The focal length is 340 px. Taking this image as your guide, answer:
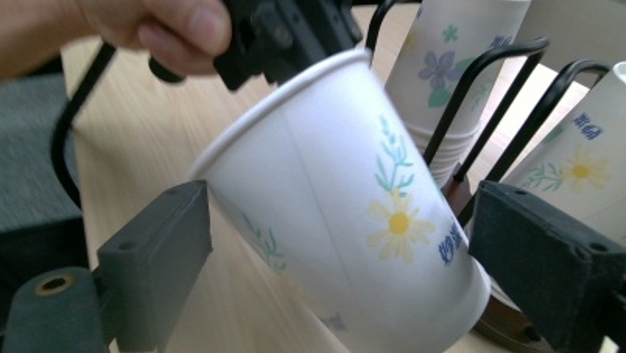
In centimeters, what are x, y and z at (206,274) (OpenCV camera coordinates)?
(-6.3, 5.8, 19.8)

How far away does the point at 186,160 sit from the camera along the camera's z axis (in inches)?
10.36

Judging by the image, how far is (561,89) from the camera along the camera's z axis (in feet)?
0.480

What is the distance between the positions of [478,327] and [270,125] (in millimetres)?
178

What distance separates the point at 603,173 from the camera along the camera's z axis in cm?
14.0

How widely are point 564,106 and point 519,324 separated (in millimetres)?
339

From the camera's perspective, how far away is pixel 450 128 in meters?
0.209

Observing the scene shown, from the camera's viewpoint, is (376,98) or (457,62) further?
(457,62)

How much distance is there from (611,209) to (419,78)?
11.1 centimetres

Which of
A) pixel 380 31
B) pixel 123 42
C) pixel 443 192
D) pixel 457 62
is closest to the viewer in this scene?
pixel 123 42

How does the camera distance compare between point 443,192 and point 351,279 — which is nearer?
point 351,279

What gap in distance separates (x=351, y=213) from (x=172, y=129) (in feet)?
0.785

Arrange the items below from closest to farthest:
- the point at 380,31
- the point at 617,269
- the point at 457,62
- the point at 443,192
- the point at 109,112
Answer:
1. the point at 617,269
2. the point at 457,62
3. the point at 443,192
4. the point at 109,112
5. the point at 380,31

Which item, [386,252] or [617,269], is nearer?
[617,269]

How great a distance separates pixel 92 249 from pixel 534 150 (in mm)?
255

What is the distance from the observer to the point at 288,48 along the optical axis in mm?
117

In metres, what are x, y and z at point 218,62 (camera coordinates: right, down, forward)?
(-0.041, -0.050, 0.148)

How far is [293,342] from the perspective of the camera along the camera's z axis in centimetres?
17.7

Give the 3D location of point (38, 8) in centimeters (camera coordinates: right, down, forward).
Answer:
(-13.5, -8.2, 16.3)

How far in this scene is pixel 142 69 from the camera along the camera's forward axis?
0.346 meters

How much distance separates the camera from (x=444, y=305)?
0.103m

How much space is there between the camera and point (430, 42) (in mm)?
189

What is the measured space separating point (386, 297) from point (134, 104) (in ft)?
0.960
